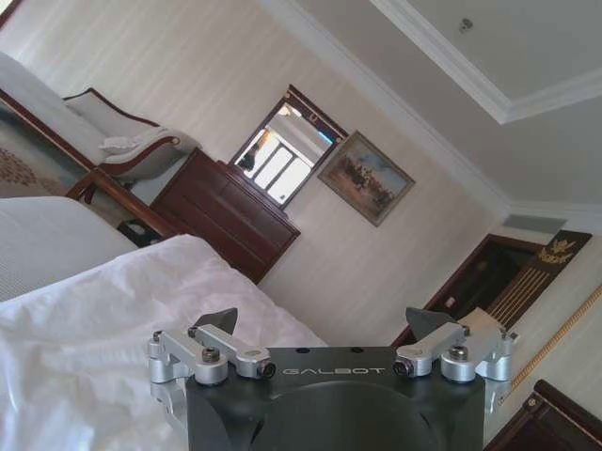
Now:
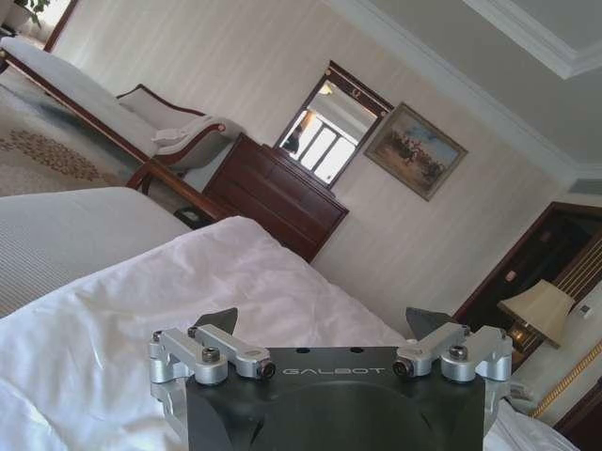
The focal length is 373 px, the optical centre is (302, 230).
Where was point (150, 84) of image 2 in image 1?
[102, 88]
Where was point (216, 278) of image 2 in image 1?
[158, 302]
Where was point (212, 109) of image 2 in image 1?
[167, 120]
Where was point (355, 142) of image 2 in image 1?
[310, 164]
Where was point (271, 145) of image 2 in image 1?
[226, 161]
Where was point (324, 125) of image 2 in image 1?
[280, 145]
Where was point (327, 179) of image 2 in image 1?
[281, 200]
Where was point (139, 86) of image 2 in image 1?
[90, 90]
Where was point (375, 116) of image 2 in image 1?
[330, 142]
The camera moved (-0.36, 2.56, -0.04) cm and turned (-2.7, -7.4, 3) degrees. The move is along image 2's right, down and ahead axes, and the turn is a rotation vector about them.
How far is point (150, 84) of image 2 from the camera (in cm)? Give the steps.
In image 1: (102, 88)
Lens distortion: small
Corrected for the turn = (102, 88) rotated by (2.7, 7.4, -3) degrees = (150, 86)
Disparity in y = 86 - 84 = 2 px, too small to triangulate
Estimated depth ≈ 365.3 cm
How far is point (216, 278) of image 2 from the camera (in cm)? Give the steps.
In image 1: (158, 302)
Lens distortion: small
Corrected for the turn = (158, 302) rotated by (2.7, 7.4, -3) degrees = (215, 287)
Disparity in y = 287 - 278 = 9 px, too small to triangulate
Estimated depth ≈ 102.2 cm
